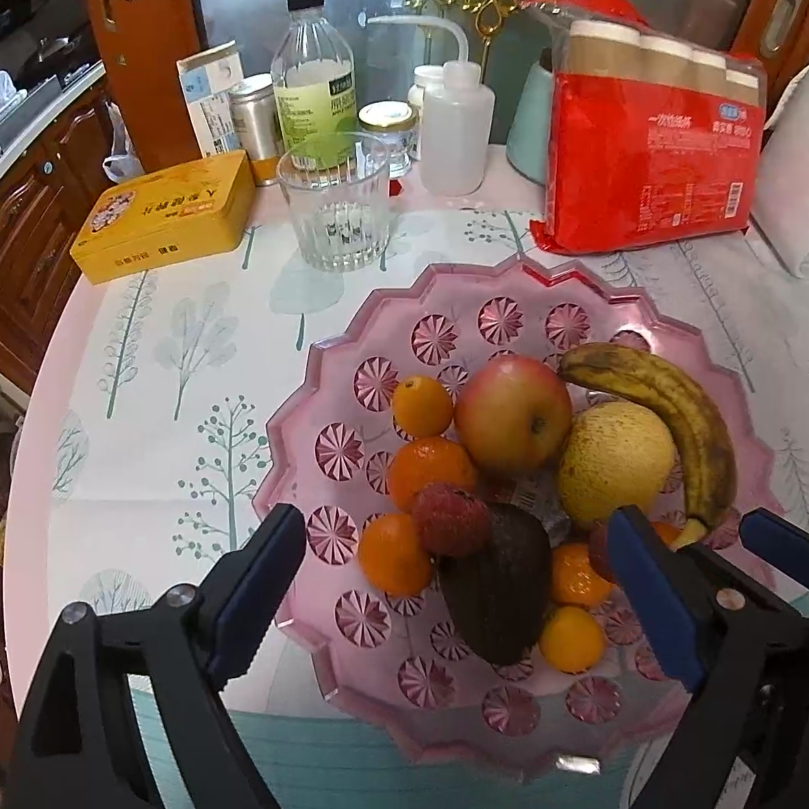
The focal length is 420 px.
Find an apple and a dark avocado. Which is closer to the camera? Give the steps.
Apple: pixel (512, 413), depth ≈ 20.4 cm
Dark avocado: pixel (493, 590), depth ≈ 17.1 cm
Comparison: 17.1 < 20.4
Closer: dark avocado
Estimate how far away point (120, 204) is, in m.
0.28
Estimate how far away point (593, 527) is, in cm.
20.0
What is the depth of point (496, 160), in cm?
40.6
